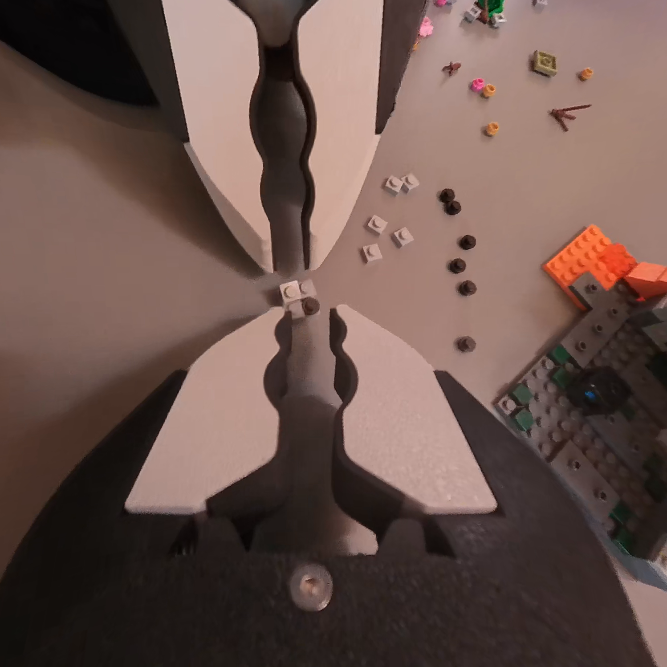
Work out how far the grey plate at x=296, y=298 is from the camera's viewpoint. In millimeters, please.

155 millimeters

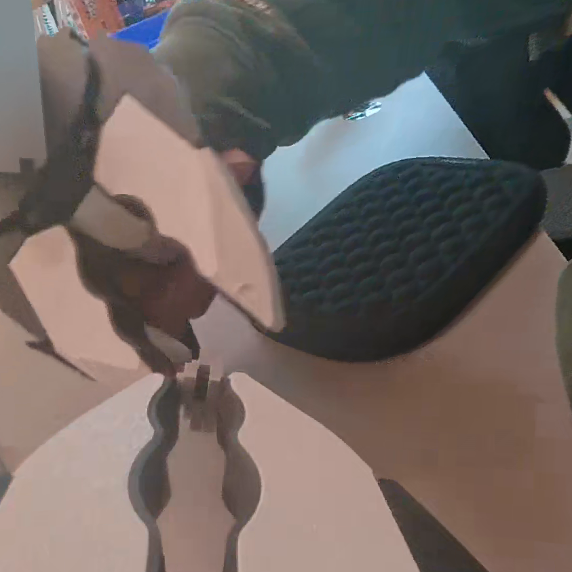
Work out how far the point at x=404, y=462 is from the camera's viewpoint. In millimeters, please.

240 millimeters

